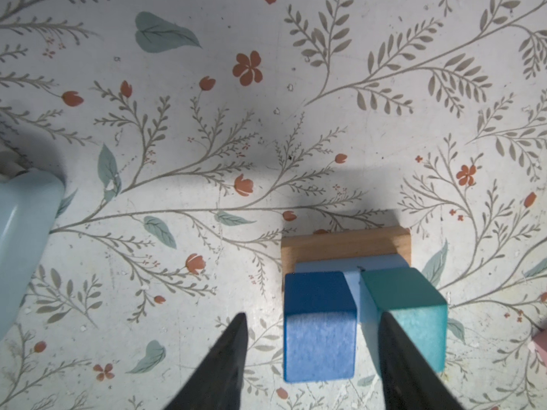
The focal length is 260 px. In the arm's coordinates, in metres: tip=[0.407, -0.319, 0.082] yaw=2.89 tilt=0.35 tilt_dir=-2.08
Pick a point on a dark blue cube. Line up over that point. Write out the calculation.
Dark blue cube: at (318, 292)
Spot straight below the gripper: (308, 315)
Gap right in the picture: about 0.006 m
Gap up in the picture: about 0.002 m
Picture right, in the arm's axes = (cos(yaw), sin(yaw)) = (cos(2.89), sin(2.89)) = (-0.969, 0.249)
Picture up, in the arm's axes = (-sin(yaw), cos(yaw)) = (-0.249, -0.969)
Move = gap right * picture right + gap up * picture up = 0.006 * (-0.969, 0.249) + 0.002 * (-0.249, -0.969) = (-0.006, 0.000) m
Goal = tip + move = (0.407, -0.319) + (-0.006, 0.000) = (0.401, -0.319) m
Distance to move = sqrt((-0.006)^2 + 0.000^2) = 0.006 m
Already lined up (within 0.02 m)? 0.006 < 0.02, so yes
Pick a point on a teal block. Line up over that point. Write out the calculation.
Teal block: at (410, 304)
Spot straight below the gripper: (308, 315)
Gap right in the picture: about 0.042 m
Gap up in the picture: about 0.001 m
Picture right, in the arm's axes = (cos(yaw), sin(yaw)) = (cos(2.89), sin(2.89)) = (-0.969, 0.249)
Picture up, in the arm's axes = (-sin(yaw), cos(yaw)) = (-0.249, -0.969)
Move = gap right * picture right + gap up * picture up = 0.042 * (-0.969, 0.249) + 0.001 * (-0.249, -0.969) = (-0.041, 0.009) m
Goal = tip + move = (0.407, -0.319) + (-0.041, 0.009) = (0.366, -0.310) m
Distance to move = sqrt((-0.041)^2 + 0.009^2) = 0.042 m
Already lined up (within 0.02 m)? 0.042 >= 0.02, so no
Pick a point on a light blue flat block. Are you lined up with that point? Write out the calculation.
Light blue flat block: at (342, 264)
Spot straight below the gripper: (308, 315)
Gap right in the picture: about 0.022 m
Gap up in the picture: about 0.004 m
Picture right, in the arm's axes = (cos(yaw), sin(yaw)) = (cos(2.89), sin(2.89)) = (-0.969, 0.249)
Picture up, in the arm's axes = (-sin(yaw), cos(yaw)) = (-0.249, -0.969)
Move = gap right * picture right + gap up * picture up = 0.022 * (-0.969, 0.249) + 0.004 * (-0.249, -0.969) = (-0.022, 0.002) m
Goal = tip + move = (0.407, -0.319) + (-0.022, 0.002) = (0.385, -0.317) m
Distance to move = sqrt((-0.022)^2 + 0.002^2) = 0.022 m
Lined up (within 0.02 m)? 0.022 >= 0.02, so no
